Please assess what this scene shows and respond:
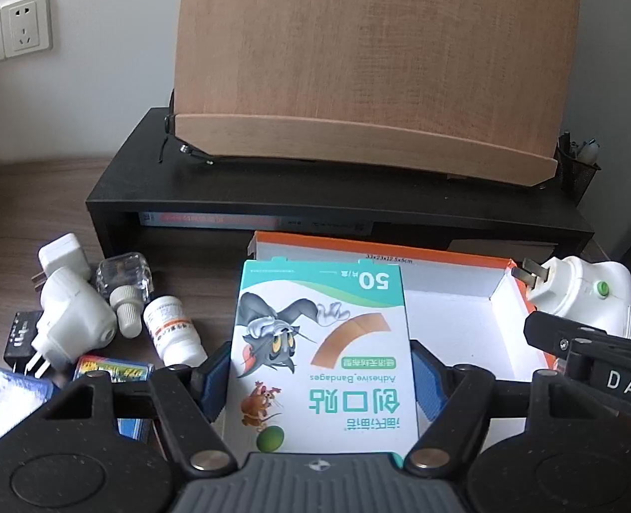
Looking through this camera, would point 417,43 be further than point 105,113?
No

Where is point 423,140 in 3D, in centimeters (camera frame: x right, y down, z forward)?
(9.5, -10.3, 31.1)

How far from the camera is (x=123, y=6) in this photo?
0.32 metres

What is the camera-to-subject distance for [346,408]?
118 millimetres

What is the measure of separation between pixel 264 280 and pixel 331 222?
17.6cm

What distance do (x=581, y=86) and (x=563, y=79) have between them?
0.19 m

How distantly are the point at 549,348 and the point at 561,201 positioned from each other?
0.28m

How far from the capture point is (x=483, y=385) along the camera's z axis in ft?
0.29

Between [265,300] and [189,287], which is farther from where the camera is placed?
[189,287]

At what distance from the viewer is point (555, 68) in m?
0.29

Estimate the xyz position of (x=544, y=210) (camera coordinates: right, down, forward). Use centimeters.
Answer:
(23.4, -4.8, 32.7)

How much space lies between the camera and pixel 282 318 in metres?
0.14

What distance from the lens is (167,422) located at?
7.2cm

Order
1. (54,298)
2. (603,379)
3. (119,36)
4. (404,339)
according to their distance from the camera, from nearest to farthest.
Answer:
1. (603,379)
2. (404,339)
3. (54,298)
4. (119,36)

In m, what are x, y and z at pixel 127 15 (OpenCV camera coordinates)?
(-0.224, -0.285, 0.330)

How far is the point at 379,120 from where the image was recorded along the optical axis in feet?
1.02

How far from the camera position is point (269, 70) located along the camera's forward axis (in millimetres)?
283

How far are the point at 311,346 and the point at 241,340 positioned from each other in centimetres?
2.6

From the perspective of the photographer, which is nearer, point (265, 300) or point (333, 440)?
point (333, 440)

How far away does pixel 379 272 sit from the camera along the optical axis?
0.15m

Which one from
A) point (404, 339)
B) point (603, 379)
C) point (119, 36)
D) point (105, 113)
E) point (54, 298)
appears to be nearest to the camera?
point (603, 379)

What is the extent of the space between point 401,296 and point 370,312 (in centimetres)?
1.6

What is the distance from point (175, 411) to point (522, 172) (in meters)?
0.37
